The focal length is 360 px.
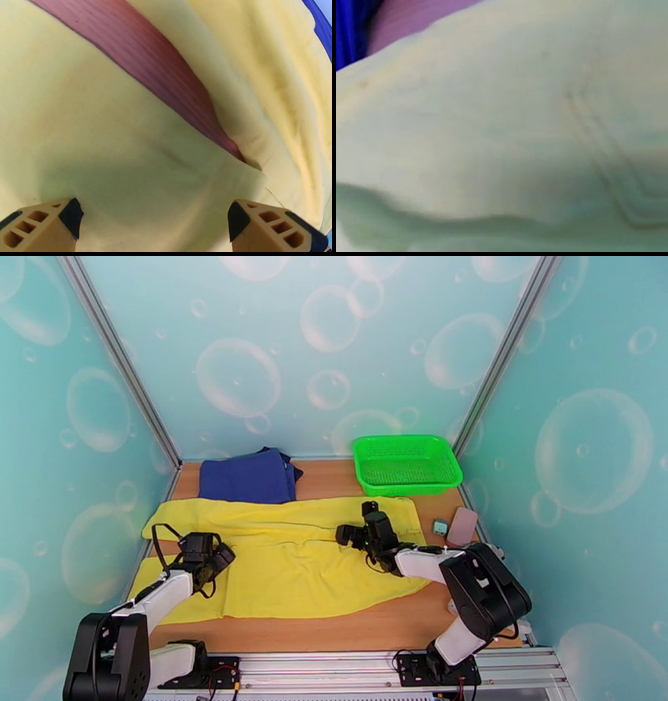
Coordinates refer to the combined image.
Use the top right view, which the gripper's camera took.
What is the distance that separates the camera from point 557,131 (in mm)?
149

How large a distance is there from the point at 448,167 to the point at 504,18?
9.0cm

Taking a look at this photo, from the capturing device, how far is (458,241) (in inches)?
5.62

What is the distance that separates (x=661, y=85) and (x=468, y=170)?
3.78 inches

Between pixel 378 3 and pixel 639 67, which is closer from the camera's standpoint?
pixel 639 67

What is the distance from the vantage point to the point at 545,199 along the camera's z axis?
140 millimetres

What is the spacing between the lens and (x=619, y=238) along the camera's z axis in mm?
117

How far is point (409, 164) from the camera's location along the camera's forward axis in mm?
193

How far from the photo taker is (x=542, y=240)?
13.3cm

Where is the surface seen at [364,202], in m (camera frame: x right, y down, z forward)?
(-0.088, 0.045, 0.206)

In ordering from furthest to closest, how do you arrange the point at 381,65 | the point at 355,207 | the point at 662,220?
the point at 381,65 > the point at 355,207 > the point at 662,220

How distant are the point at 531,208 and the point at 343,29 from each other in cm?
22.7

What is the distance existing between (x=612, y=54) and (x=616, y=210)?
0.229 ft

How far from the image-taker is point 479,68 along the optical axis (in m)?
0.191

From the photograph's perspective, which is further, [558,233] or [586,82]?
[586,82]

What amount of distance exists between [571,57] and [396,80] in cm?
12.7

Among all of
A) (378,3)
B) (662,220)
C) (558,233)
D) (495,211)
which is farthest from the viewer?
(378,3)

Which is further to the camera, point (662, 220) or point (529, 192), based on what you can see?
point (529, 192)

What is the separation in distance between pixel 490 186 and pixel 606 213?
5.6cm

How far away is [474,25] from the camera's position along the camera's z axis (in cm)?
21.0

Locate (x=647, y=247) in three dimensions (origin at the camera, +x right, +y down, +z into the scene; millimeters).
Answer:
(50, 42, 110)

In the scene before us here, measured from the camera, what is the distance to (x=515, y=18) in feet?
0.631

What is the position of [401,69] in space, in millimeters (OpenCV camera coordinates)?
(-71, -40, 235)
